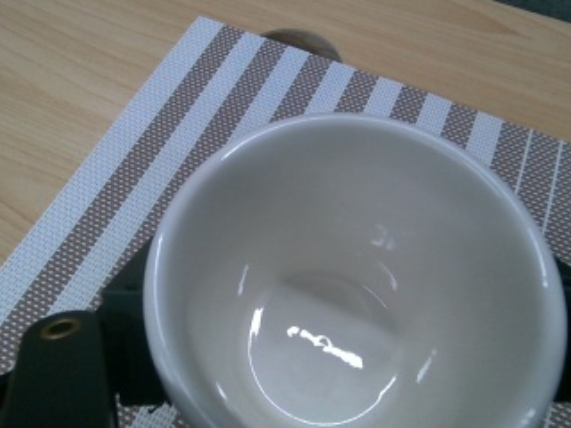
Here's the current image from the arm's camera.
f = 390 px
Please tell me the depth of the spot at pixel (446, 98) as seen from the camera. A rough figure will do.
Roughly 17 cm.

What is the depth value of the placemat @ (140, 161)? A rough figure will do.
16 cm from the camera.

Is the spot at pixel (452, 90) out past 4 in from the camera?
yes

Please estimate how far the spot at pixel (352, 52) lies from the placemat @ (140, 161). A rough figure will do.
The distance is about 11 cm.

